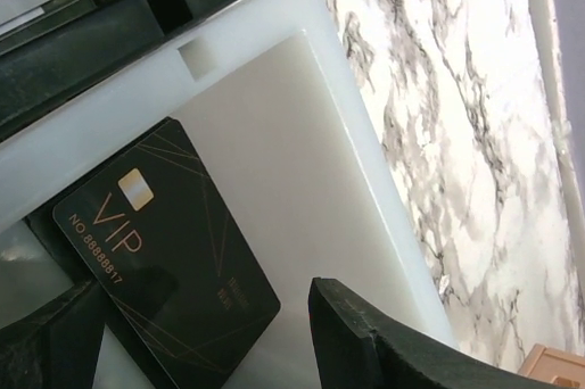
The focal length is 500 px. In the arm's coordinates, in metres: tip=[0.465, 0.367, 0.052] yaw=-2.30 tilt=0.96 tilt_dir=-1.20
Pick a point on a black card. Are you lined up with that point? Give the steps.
Black card: pixel (143, 220)
Going straight down, the gripper lands at: (170, 276)
Error right in the image: about -0.010 m
Error up in the image: about 0.020 m
Image right, in the arm's axes = (cos(yaw), sin(yaw)) = (cos(-2.30), sin(-2.30)) = (-0.666, -0.746)
Image up, in the arm's axes = (-sin(yaw), cos(yaw)) = (0.746, -0.666)
Move = error right * image right + error up * image up = -0.010 * (-0.666, -0.746) + 0.020 * (0.746, -0.666) = (0.022, -0.006) m
Goal = tip + move = (0.465, 0.367) + (0.022, -0.006) = (0.487, 0.361) m
Length of the move = sqrt(0.022^2 + (-0.006)^2) = 0.023 m
Lined up (within 0.02 m)? 0.023 >= 0.02, so no
